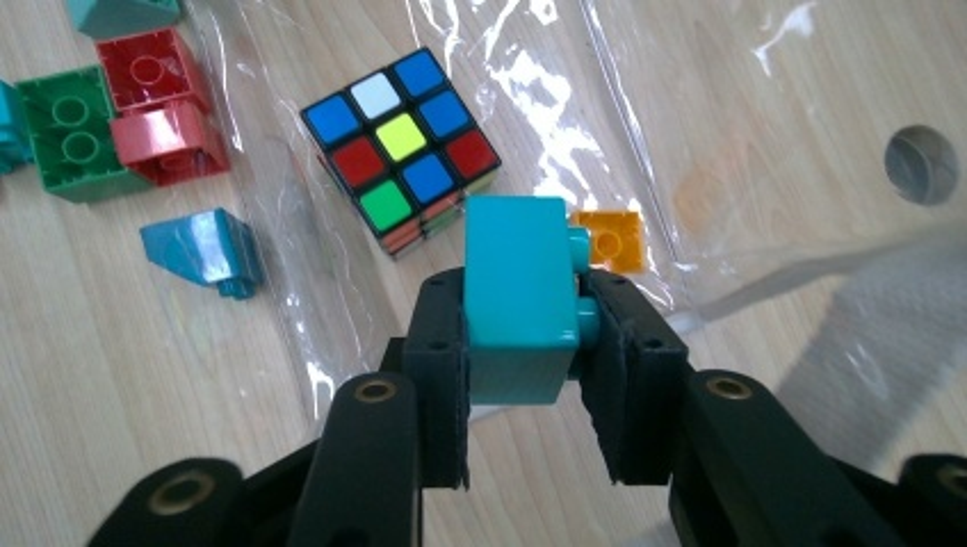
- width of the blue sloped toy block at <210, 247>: 2.9 centimeters
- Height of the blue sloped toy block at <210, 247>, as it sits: 3.2 centimeters
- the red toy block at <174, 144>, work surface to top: 3.2 centimeters
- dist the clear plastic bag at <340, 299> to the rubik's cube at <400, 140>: 8.5 centimeters
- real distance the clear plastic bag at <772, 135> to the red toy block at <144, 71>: 31.3 centimeters
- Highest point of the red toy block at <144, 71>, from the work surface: 2.3 centimeters
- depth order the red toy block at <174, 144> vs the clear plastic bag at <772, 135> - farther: The clear plastic bag
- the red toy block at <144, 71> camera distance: 20.9 centimeters
